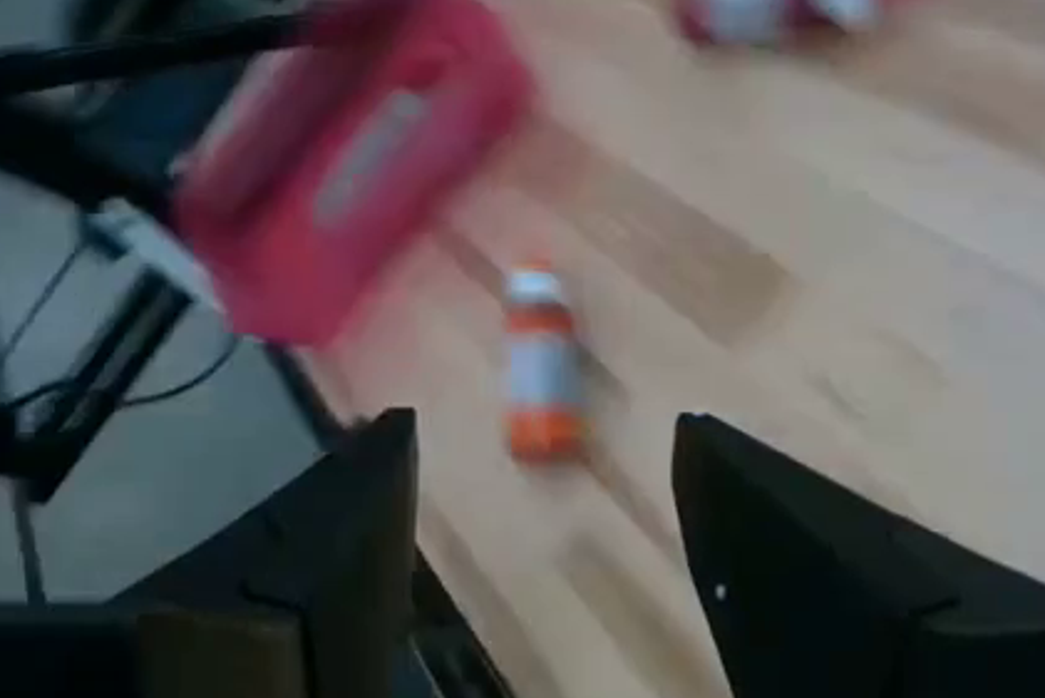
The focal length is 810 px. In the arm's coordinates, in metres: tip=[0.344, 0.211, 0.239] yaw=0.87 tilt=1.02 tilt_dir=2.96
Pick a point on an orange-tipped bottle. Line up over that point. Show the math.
Orange-tipped bottle: pixel (539, 326)
Going straight down, the gripper lands at: (949, 613)
Offset right in the picture: about -0.147 m
Offset up in the picture: about 0.143 m
Picture right, in the arm's axes = (cos(yaw), sin(yaw)) = (cos(0.87), sin(0.87)) = (0.645, 0.764)
Picture up, in the arm's axes = (-sin(yaw), cos(yaw)) = (-0.764, 0.645)
Move = offset right * picture right + offset up * picture up = -0.147 * (0.645, 0.764) + 0.143 * (-0.764, 0.645) = (-0.204, -0.020) m
Goal = tip + move = (0.344, 0.211) + (-0.204, -0.020) = (0.140, 0.191) m
Length of the move = sqrt((-0.204)^2 + (-0.020)^2) = 0.205 m
Lined up before moving (within 0.02 m)? 0.205 >= 0.02, so no
